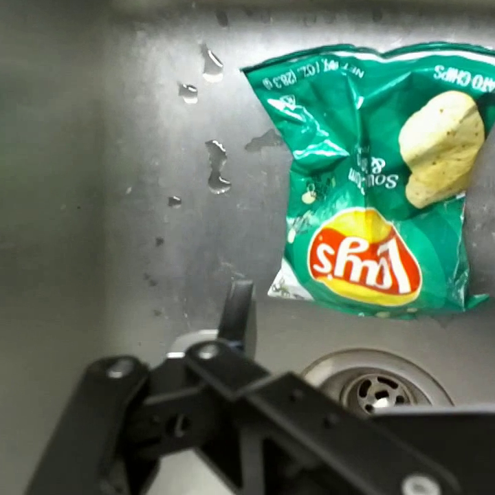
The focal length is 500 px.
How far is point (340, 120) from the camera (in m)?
0.23
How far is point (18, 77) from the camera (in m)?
0.24
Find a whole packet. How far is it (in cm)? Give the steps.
Location: (360, 185)
Edges: (385, 51), (391, 316)
Apparent span = sqrt((391 - 385)**2 + (316 - 51)**2) = 265 px
Actual span ~ 12.9 cm
Distance from the camera = focal length * actual span / apparent span = 500 * 12.9 / 265 = 24.3 cm
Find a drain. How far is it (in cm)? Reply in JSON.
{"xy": [377, 385], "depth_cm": 31.9}
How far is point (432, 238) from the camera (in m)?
0.25
